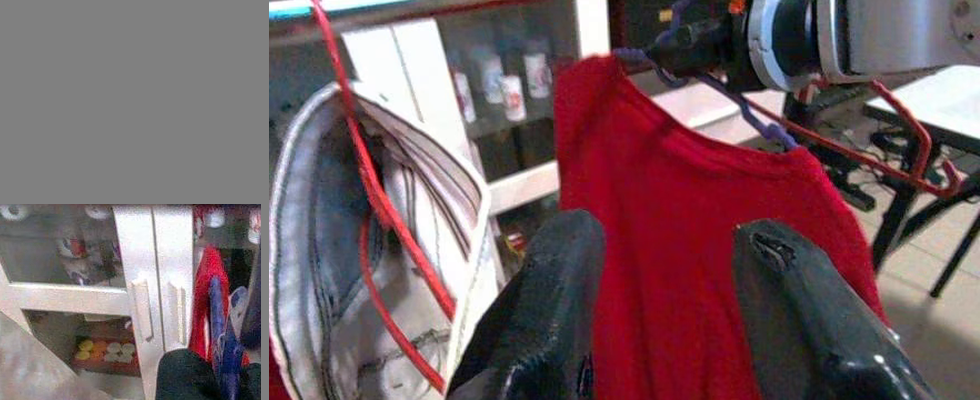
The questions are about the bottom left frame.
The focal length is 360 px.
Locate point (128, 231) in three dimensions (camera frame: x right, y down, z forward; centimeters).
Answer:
(0.0, -11.1, 60.0)

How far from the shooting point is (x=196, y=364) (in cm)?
7.8

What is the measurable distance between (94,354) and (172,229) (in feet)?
1.704

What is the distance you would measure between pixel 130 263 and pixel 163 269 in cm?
5.8

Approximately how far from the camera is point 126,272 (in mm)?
652

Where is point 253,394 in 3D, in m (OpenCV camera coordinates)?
(0.025, 0.019, 0.070)

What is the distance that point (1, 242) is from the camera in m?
0.710

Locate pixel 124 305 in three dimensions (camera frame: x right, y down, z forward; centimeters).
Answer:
(-0.9, 0.7, 74.9)

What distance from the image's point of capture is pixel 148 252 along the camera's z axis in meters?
0.615

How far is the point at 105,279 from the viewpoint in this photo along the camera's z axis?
0.771m

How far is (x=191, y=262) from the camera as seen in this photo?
606 mm

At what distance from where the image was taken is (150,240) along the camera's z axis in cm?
60.1

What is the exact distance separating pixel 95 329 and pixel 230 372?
0.864 meters

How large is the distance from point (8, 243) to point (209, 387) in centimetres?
70.2

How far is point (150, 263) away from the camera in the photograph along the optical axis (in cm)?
62.9

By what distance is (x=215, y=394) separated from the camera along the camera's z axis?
0.228 feet

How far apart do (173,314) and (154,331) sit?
2.60 inches
